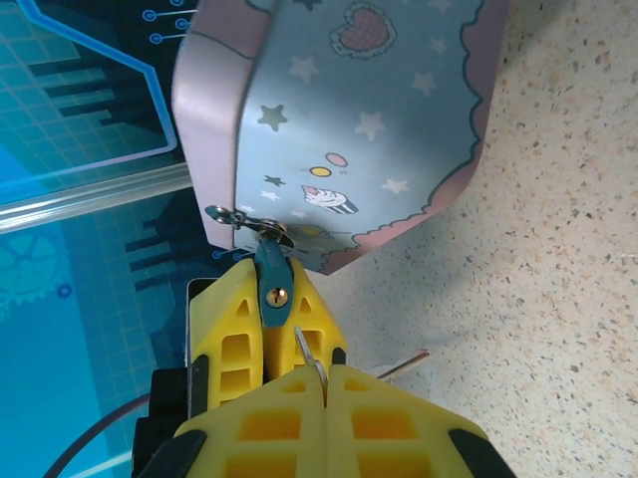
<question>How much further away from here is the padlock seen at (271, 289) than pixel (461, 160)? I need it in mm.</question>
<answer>47mm</answer>
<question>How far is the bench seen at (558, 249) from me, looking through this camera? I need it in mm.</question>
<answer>163mm</answer>
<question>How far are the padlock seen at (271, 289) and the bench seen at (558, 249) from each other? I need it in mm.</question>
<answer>121mm</answer>
